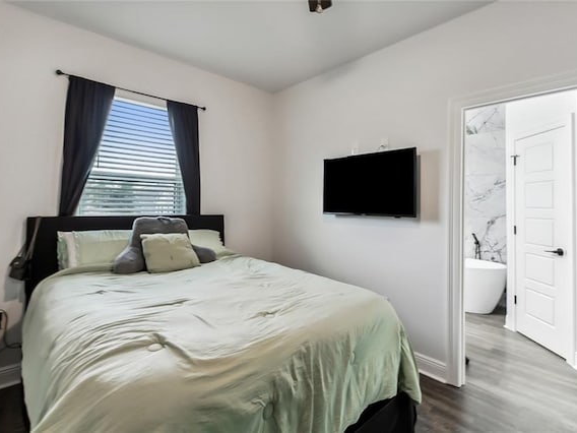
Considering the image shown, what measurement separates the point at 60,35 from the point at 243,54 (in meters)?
1.50

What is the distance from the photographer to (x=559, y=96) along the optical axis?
8.99ft

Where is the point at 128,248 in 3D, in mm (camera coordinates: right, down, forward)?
(-1285, 258, 2373)

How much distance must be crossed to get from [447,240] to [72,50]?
3.48m

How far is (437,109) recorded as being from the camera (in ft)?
7.58

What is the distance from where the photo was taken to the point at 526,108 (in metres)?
3.22

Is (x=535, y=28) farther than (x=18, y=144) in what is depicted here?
No

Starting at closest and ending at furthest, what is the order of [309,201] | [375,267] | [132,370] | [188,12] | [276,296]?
[132,370] → [276,296] → [188,12] → [375,267] → [309,201]

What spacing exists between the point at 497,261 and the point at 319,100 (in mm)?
3491

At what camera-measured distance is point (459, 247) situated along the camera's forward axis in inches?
85.4

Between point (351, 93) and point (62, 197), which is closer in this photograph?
point (62, 197)

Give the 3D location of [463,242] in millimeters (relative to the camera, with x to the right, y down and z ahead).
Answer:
(1346, 198, 2161)

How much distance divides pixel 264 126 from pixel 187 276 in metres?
2.45

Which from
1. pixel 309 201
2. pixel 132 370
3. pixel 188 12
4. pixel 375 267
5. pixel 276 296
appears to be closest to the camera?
pixel 132 370

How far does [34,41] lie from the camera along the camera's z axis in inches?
92.3

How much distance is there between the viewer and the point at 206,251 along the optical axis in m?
2.64

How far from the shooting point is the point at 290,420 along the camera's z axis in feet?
3.38

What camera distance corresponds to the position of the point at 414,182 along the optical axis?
2.35 m

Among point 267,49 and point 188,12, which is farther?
point 267,49

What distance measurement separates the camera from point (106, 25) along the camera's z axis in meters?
2.50

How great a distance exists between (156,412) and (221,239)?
2.58m

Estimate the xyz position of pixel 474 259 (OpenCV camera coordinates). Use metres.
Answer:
(2.85, 0.66, 4.29)

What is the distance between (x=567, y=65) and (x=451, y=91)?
26.4 inches
